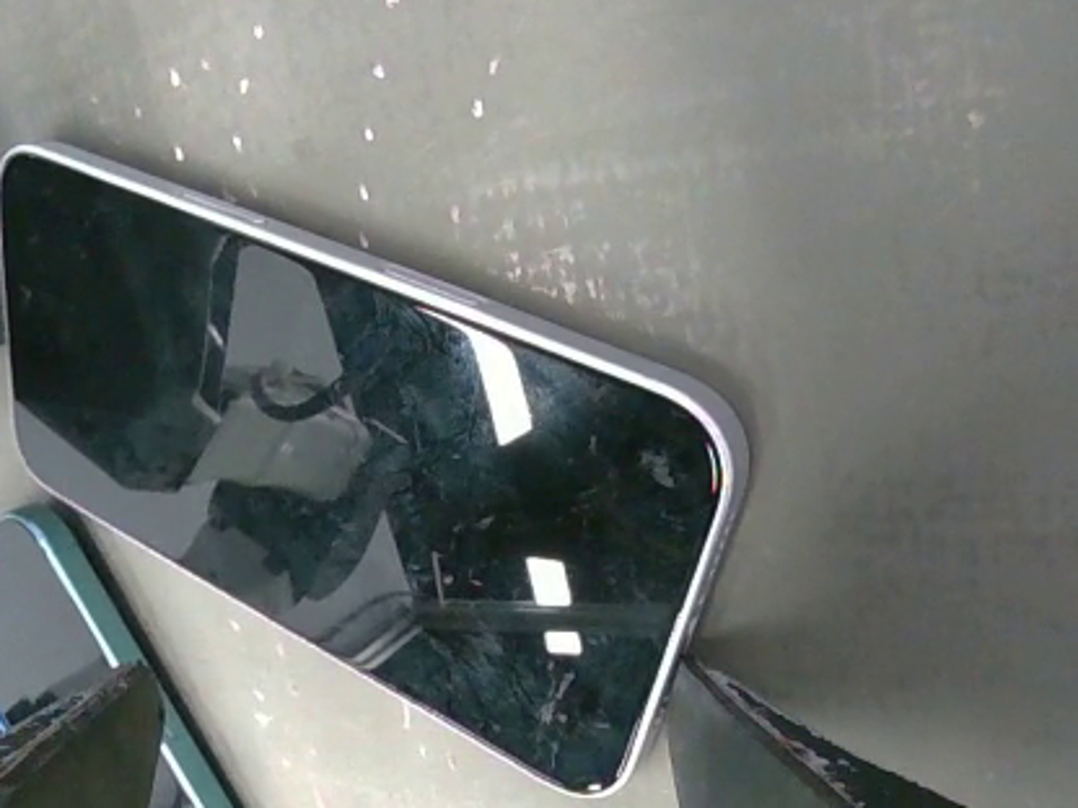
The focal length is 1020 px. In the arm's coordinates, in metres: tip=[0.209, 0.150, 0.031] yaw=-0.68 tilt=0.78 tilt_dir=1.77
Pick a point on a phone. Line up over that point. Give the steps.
Phone: at (366, 514)
Where the gripper would land: (480, 640)
Gap right in the image ≈ -0.022 m
Gap up in the image ≈ 0.017 m
Image right, in the arm's axes = (cos(yaw), sin(yaw)) = (cos(-0.68), sin(-0.68)) = (0.778, -0.629)
Image up, in the arm's axes = (-sin(yaw), cos(yaw)) = (0.629, 0.778)
Move = gap right × image right + gap up × image up = -0.022 × (0.778, -0.629) + 0.017 × (0.629, 0.778) = (-0.006, 0.027) m
Target = tip + move = (0.209, 0.150) + (-0.006, 0.027) = (0.203, 0.177) m
Length of the move = √((-0.006)² + 0.027²) = 0.028 m
Lined up before moving (within 0.02 m)? 0.028 ≥ 0.02, so no
